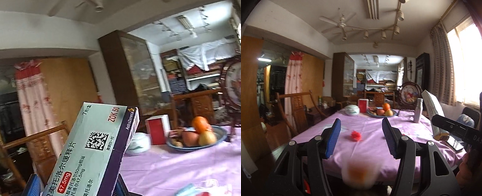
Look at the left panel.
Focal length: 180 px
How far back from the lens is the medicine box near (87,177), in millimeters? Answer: Its depth is about 102 mm.
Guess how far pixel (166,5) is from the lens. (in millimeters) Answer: Close to 2442 mm.
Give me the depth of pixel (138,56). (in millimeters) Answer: About 3245 mm from the camera.
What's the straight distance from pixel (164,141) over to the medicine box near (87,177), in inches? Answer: The distance is about 33.8 in.
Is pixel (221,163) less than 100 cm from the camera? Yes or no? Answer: Yes
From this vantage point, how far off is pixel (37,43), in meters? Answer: Estimated at 1.960 m.
